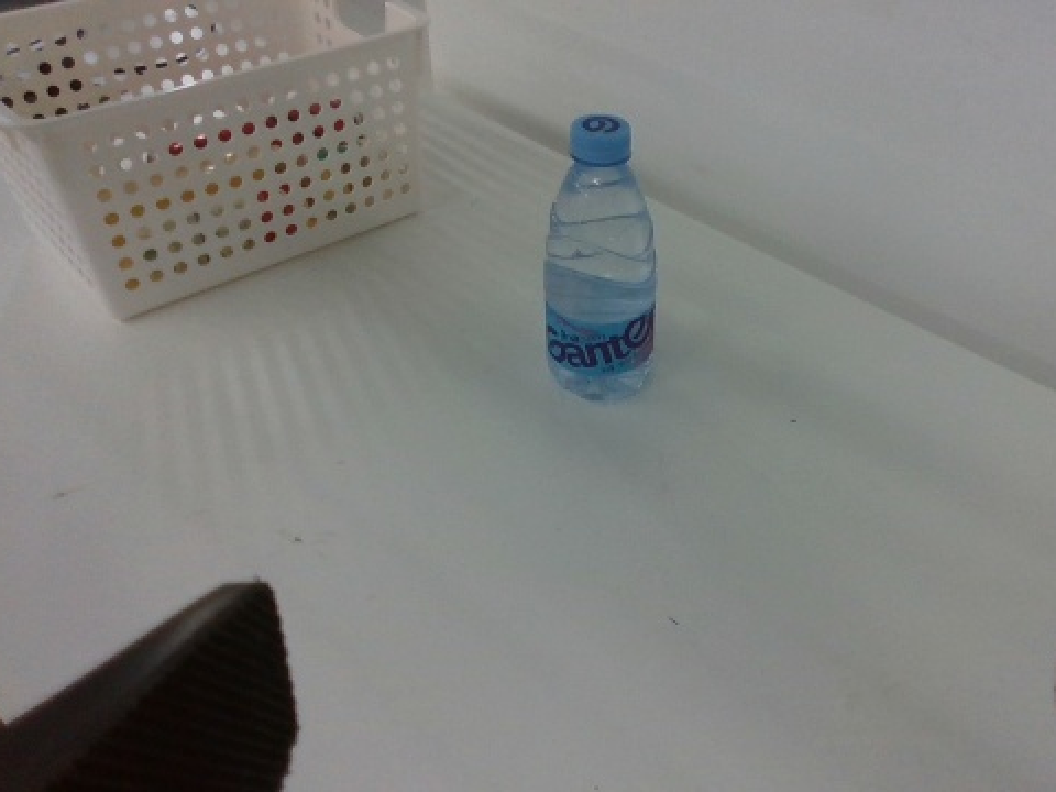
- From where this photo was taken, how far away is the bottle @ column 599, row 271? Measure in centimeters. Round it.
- Approximately 55 centimeters.
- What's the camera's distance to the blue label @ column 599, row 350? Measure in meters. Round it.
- 0.58 meters.
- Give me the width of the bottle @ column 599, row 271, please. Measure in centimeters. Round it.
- Looks like 6 centimeters.
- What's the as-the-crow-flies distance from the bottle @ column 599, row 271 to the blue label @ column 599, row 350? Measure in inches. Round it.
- They're about 2 inches apart.
